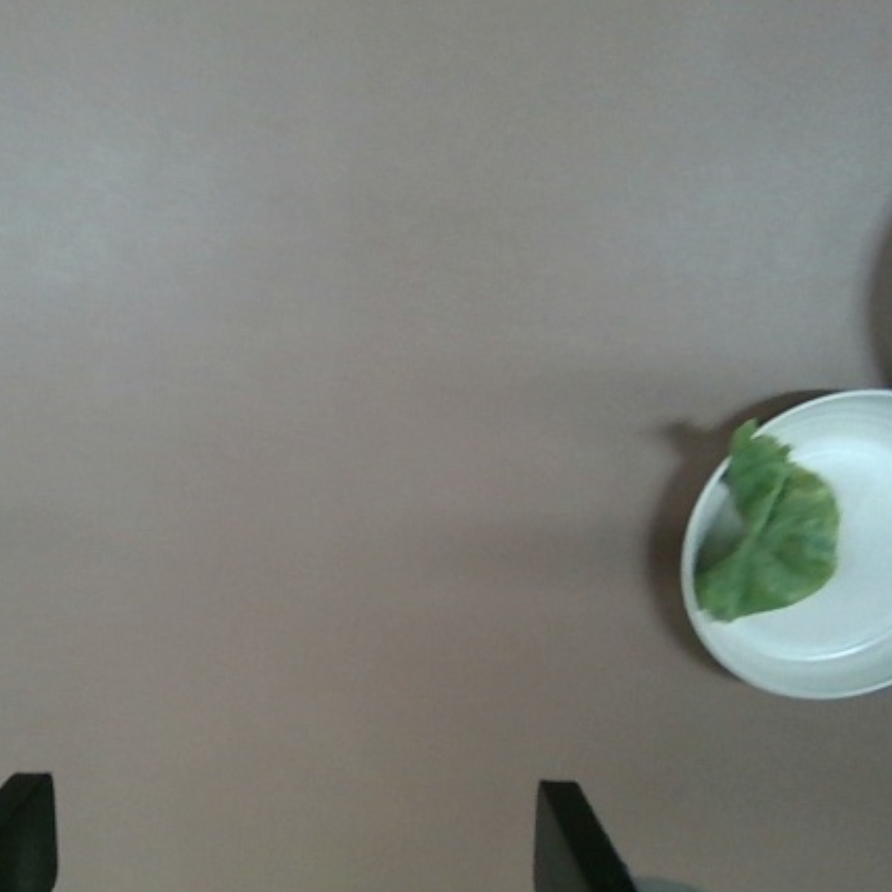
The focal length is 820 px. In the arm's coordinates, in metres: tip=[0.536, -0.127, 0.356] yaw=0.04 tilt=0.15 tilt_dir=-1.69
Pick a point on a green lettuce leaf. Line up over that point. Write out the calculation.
Green lettuce leaf: at (779, 559)
Spot straight below the gripper: (344, 478)
Offset right in the picture ≈ 0.273 m
Offset up in the picture ≈ -0.055 m
Picture right, in the arm's axes = (cos(yaw), sin(yaw)) = (cos(0.04), sin(0.04)) = (0.999, 0.040)
Picture up, in the arm's axes = (-sin(yaw), cos(yaw)) = (-0.040, 0.999)
Move = offset right * picture right + offset up * picture up = 0.273 * (0.999, 0.040) + (-0.055) * (-0.040, 0.999) = (0.275, -0.044) m
Goal = tip + move = (0.536, -0.127) + (0.275, -0.044) = (0.811, -0.171) m
Distance to move = sqrt(0.275^2 + (-0.044)^2) = 0.278 m
Lined up to begin with (within 0.02 m)? 0.278 >= 0.02, so no
